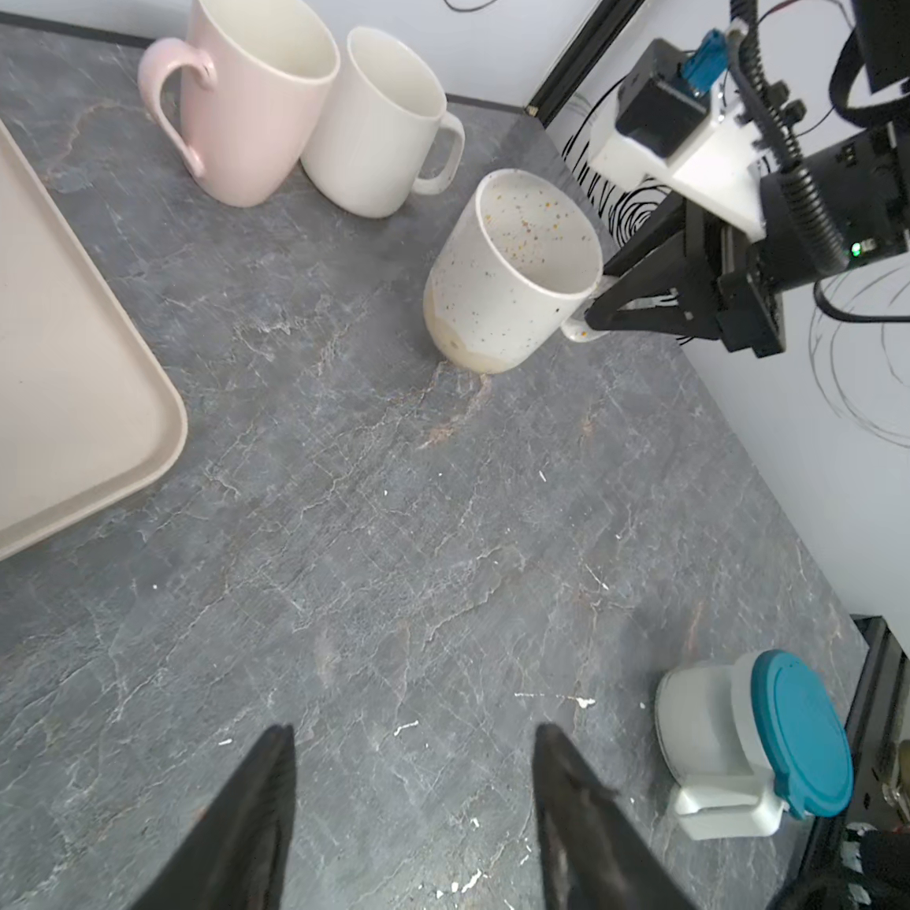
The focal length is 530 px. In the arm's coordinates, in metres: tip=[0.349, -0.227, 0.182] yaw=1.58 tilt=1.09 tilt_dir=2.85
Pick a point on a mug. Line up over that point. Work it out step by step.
Mug: at (516, 276)
Going straight down, the gripper lands at: (203, 771)
Gap right in the image ≈ 0.103 m
Gap up in the image ≈ 0.223 m
Image right, in the arm's axes = (cos(yaw), sin(yaw)) = (cos(1.58), sin(1.58)) = (-0.009, 1.000)
Image up, in the arm's axes = (-sin(yaw), cos(yaw)) = (-1.000, -0.009)
Move = gap right × image right + gap up × image up = 0.103 × (-0.009, 1.000) + 0.223 × (-1.000, -0.009) = (-0.224, 0.101) m
Target = tip + move = (0.349, -0.227) + (-0.224, 0.101) = (0.125, -0.126) m
Distance to move = √((-0.224)² + 0.101²) = 0.246 m
Lined up already (within 0.02 m)? 0.246 ≥ 0.02, so no
